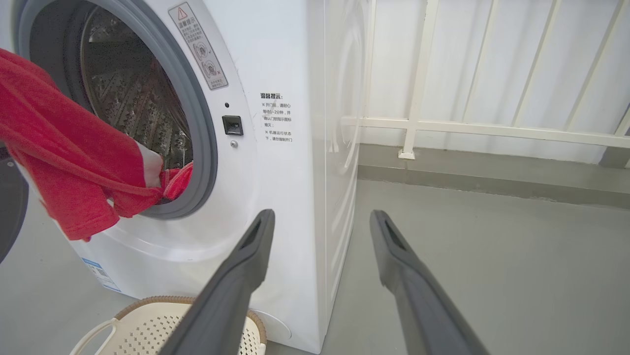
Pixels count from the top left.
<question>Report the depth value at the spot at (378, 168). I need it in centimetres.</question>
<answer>Approx. 110.2 centimetres</answer>
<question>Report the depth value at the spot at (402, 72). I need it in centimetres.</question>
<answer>Approx. 111.1 centimetres</answer>
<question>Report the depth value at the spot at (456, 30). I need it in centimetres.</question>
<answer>Approx. 97.8 centimetres</answer>
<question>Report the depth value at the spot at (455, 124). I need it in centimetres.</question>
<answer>Approx. 104.9 centimetres</answer>
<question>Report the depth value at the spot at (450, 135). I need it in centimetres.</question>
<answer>Approx. 119.6 centimetres</answer>
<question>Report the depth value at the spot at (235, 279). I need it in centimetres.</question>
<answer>Approx. 7.1 centimetres</answer>
